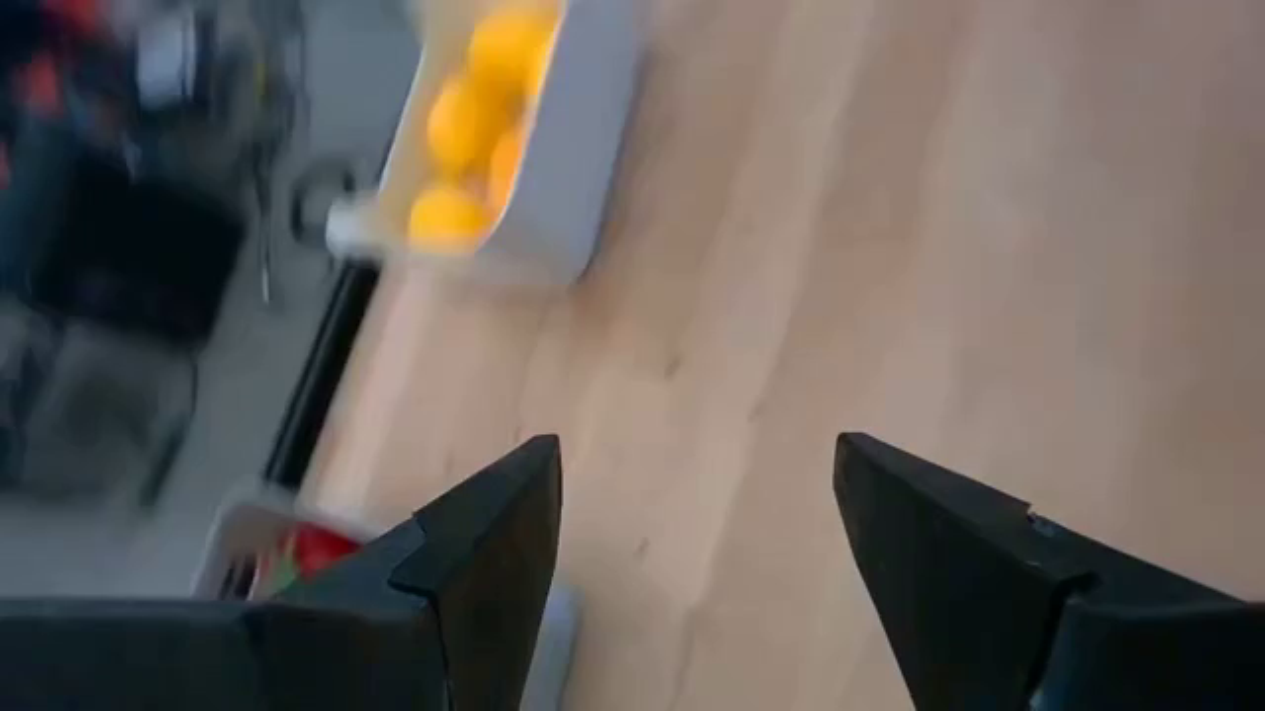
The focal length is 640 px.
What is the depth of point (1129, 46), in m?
0.268
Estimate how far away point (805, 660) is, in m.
0.262
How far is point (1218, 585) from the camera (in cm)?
20.9
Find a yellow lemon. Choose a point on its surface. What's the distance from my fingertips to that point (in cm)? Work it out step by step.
Where the fingertips would meet: at (697, 473), depth ≈ 11.0 cm
Yellow lemon: at (467, 119), depth ≈ 39.3 cm
Ahead = object depth − fingertip depth = 39.3 − 11.0 = 28.3 cm
Right of the fingertips ≈ -11.5 cm
Down from the fingertips ≈ -16.8 cm
Total distance = √(ahead² + right² + down²) = √(28.3² + (-11.5)² + (-16.8)²) = 34.9 cm
